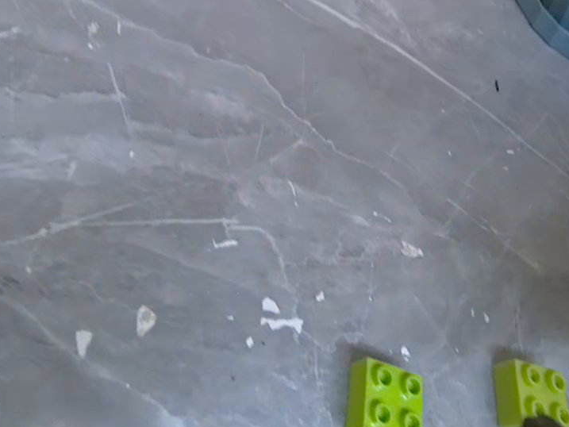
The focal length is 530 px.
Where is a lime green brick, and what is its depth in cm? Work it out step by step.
Position in the image: (530, 387)
Edge pixels: (495, 393), (567, 395)
Size in the image = √((567 - 495)² + (395 - 393)²) = 72 px
Actual size ≈ 3.9 cm
Distance from the camera = focal length · actual size / size in the image = 530 · 3.9 / 72 = 28.7 cm
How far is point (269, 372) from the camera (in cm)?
26.5
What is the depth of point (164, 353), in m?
0.25
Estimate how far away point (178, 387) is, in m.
0.25
